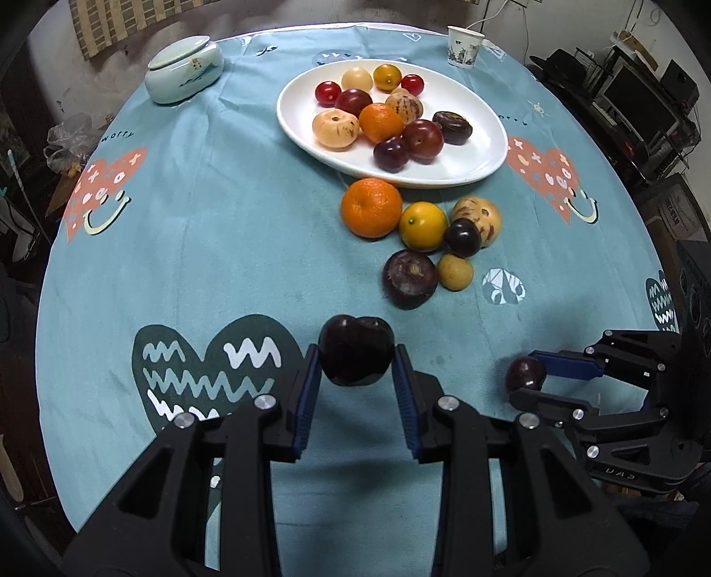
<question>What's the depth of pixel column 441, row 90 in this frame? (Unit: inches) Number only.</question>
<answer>11.4</answer>
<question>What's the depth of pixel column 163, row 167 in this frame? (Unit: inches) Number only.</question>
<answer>8.9</answer>
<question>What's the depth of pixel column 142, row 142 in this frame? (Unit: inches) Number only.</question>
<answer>9.6</answer>
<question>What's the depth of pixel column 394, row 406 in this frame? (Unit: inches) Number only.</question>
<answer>6.5</answer>
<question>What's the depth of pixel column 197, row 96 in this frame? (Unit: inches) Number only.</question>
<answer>11.2</answer>
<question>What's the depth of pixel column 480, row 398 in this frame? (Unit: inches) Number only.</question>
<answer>6.7</answer>
